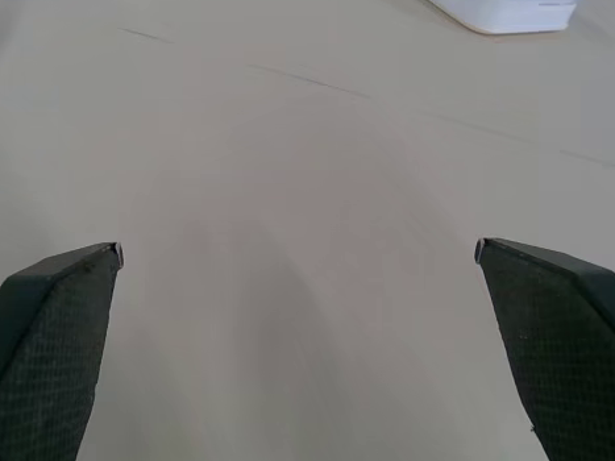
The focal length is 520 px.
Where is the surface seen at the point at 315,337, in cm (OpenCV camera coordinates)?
(0.2, 3.1, 15.0)

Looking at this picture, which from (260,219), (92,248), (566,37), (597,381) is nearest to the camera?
(597,381)

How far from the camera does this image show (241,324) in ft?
0.491

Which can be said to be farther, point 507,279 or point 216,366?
point 216,366

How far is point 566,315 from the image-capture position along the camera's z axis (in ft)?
0.246

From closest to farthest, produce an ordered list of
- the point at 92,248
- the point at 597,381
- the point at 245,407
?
the point at 597,381, the point at 92,248, the point at 245,407

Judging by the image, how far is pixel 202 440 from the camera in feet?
0.403

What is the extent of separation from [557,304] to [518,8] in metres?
0.311

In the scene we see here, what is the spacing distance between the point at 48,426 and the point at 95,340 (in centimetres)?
2.2

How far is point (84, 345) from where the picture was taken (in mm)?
80

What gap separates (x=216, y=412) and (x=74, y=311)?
6.4 cm

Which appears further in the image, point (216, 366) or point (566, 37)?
point (566, 37)

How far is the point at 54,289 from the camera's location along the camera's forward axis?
0.228 feet

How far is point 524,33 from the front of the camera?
0.356 meters

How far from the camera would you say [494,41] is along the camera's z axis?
13.37 inches

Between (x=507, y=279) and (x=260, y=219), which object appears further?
(x=260, y=219)

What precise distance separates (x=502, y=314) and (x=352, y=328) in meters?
0.065

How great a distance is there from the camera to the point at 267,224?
0.181 meters

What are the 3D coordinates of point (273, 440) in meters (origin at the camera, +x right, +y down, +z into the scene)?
(-0.009, 0.052, 0.128)

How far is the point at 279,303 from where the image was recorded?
0.158 metres

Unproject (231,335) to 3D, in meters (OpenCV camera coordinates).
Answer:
(-0.022, 0.030, 0.146)

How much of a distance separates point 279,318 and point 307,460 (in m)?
0.042

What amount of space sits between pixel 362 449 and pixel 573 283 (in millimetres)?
75
